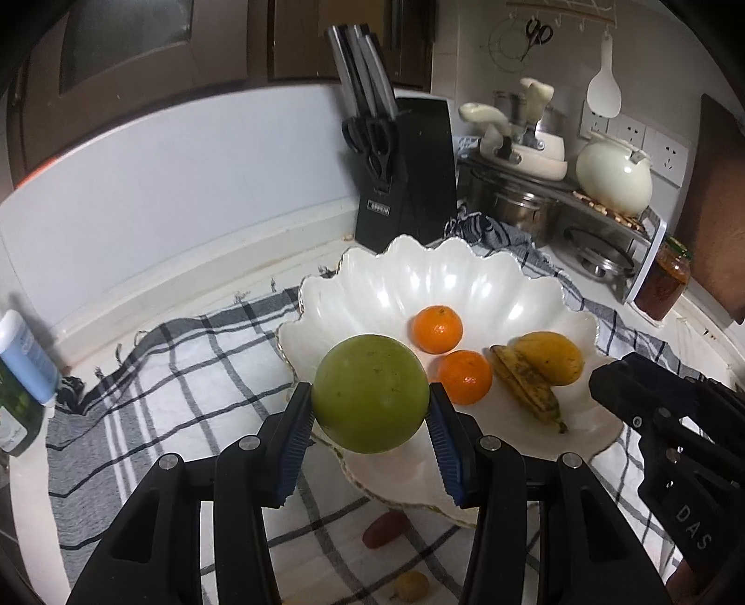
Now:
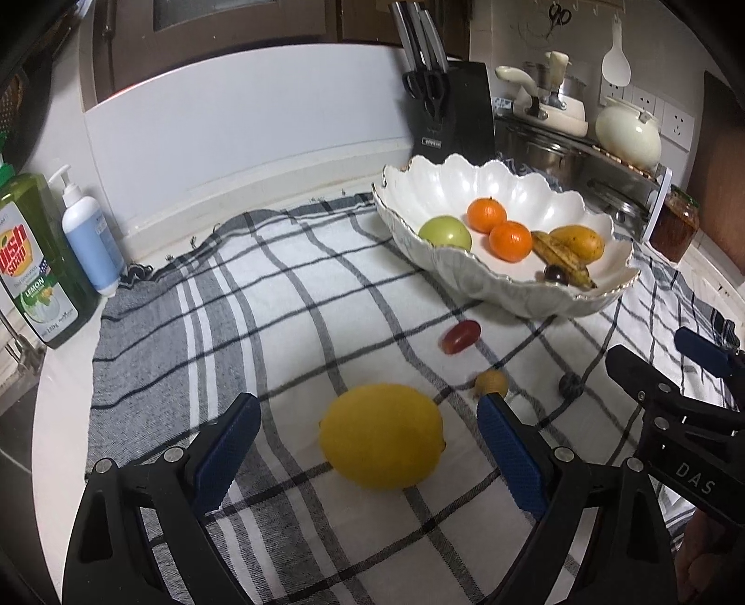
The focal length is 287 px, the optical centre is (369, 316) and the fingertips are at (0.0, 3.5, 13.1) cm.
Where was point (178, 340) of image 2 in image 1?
[113, 493]
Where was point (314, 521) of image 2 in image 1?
out of view
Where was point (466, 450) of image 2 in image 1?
out of view
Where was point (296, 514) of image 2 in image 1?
out of view
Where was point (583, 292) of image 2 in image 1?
[549, 439]
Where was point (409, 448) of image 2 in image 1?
out of view
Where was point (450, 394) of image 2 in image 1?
[366, 597]
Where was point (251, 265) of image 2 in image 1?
[168, 403]
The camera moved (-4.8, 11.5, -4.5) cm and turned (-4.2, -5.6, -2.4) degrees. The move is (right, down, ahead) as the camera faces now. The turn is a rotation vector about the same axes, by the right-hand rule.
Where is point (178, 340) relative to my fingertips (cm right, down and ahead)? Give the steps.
Same point in image 1: (113, 493)
Lens distortion: too large to triangulate
Estimated depth ≈ 21.3 cm
Right of the camera ≈ -16.9 cm
Down from the camera ≈ 2.2 cm
From the fingertips = (right, down, depth) − fingertips = (-16.9, 2.2, 21.3) − (0.0, 3.5, 13.1) = (-16.9, -1.3, 8.2) cm
Between the fingers? no
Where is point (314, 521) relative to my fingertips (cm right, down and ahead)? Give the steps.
Same point in image 1: out of view, so can't triangulate
Estimated depth ≈ 12.5 cm
Right of the camera ≈ -3.0 cm
Down from the camera ≈ 11.2 cm
From the fingertips = (right, down, depth) − fingertips = (-3.0, 11.2, 12.5) − (0.0, 3.5, 13.1) = (-3.0, 7.7, -0.6) cm
Between the fingers? no
